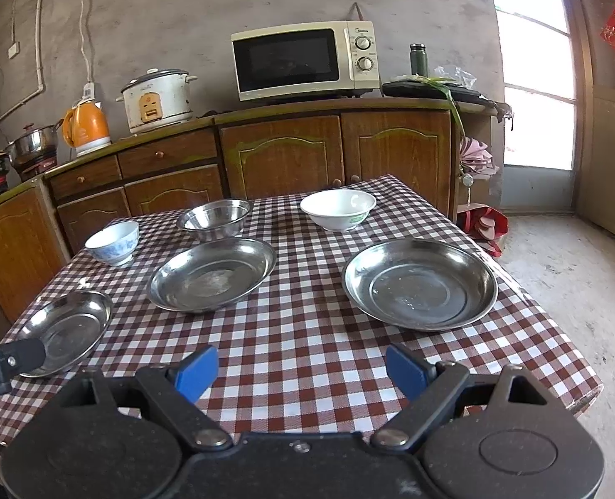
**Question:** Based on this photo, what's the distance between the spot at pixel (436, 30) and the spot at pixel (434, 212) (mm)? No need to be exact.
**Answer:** 1171 mm

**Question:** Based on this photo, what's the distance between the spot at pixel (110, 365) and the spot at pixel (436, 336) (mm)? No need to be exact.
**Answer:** 408 mm

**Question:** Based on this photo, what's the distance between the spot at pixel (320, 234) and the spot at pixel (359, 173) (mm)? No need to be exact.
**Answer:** 434 mm

